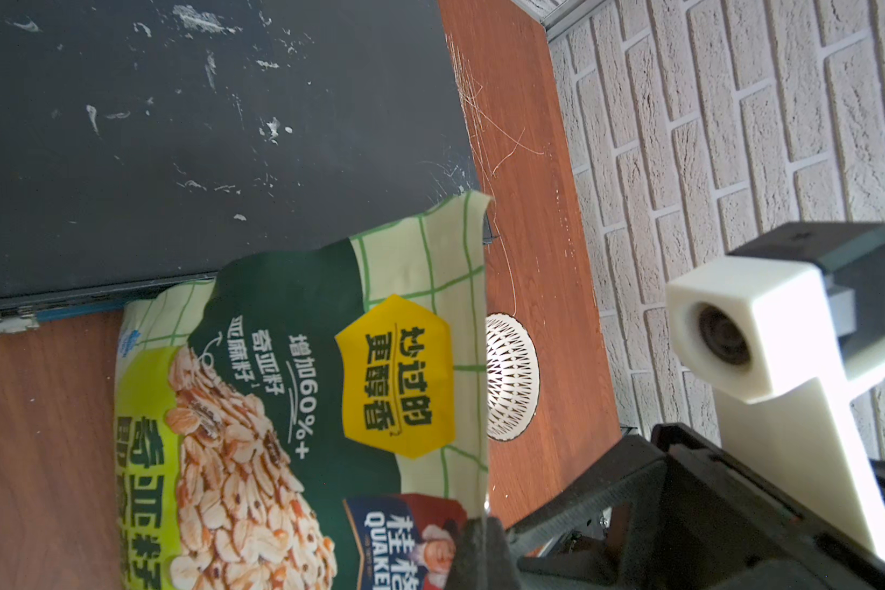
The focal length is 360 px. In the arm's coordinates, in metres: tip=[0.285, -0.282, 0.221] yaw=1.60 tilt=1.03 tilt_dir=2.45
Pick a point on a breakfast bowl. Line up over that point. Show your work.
Breakfast bowl: at (515, 377)
Spot straight below the gripper: (450, 520)
Offset right in the image ≈ 0.235 m
Offset up in the image ≈ 0.065 m
Image right, in the arm's axes = (cos(yaw), sin(yaw)) = (cos(1.60), sin(1.60)) = (-0.029, 1.000)
Image up, in the arm's axes = (-sin(yaw), cos(yaw)) = (-1.000, -0.029)
Move = offset right × image right + offset up × image up = 0.235 × (-0.029, 1.000) + 0.065 × (-1.000, -0.029) = (-0.072, 0.233) m
Goal = tip + move = (0.285, -0.282) + (-0.072, 0.233) = (0.213, -0.049) m
Length of the move = √((-0.072)² + 0.233²) = 0.244 m
Lined up already (within 0.02 m)? 0.244 ≥ 0.02, so no
